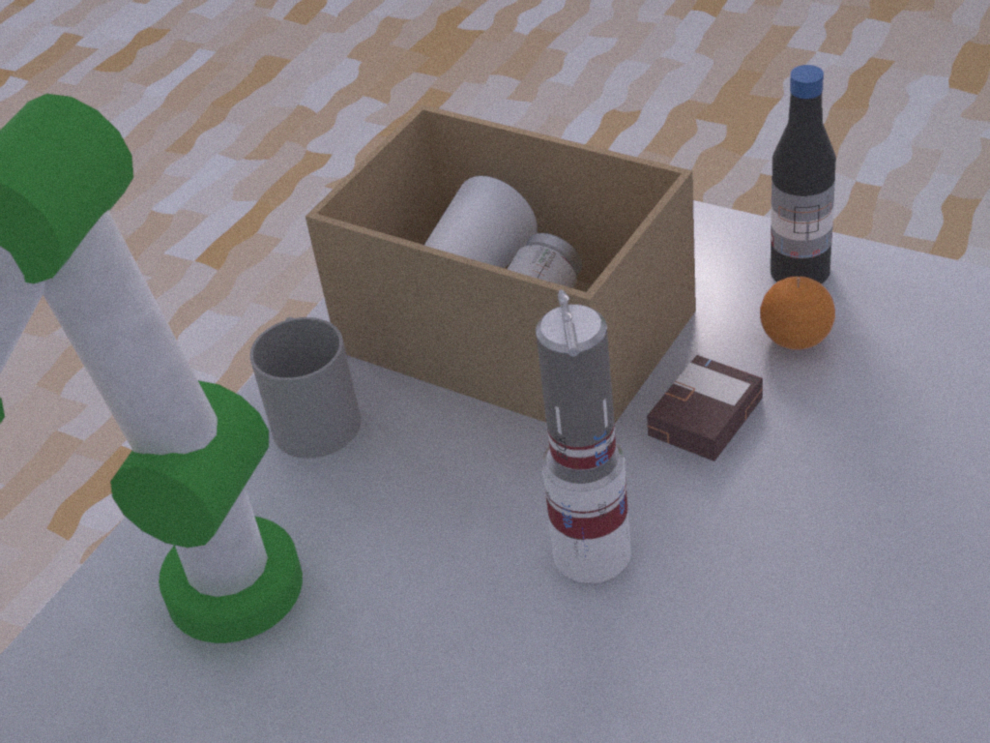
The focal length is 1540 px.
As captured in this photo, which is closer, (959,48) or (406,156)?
(406,156)

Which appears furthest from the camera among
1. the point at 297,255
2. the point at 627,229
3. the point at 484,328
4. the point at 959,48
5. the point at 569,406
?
the point at 959,48

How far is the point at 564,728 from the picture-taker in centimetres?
118.7

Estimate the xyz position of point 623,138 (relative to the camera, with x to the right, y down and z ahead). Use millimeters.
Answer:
(252, -457, 3025)

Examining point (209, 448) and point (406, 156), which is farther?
point (406, 156)

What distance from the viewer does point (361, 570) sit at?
1.327 metres

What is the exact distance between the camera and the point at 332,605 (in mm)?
1303

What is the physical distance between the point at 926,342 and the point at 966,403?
87mm

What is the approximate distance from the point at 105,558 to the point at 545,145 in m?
0.562

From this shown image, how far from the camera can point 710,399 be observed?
1.396m

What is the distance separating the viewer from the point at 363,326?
1.491m

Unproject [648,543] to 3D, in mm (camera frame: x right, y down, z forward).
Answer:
(131, 147, 1315)

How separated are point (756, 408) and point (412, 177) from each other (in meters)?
0.421

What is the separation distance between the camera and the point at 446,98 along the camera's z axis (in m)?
3.202

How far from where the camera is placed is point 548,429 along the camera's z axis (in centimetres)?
120.6

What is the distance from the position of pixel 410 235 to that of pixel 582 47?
1.812 metres

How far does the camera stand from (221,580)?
1.265m

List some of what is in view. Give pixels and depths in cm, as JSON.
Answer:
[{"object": "box", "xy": [705, 407], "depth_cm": 138.9}, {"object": "can", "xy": [577, 389], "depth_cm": 115.3}]
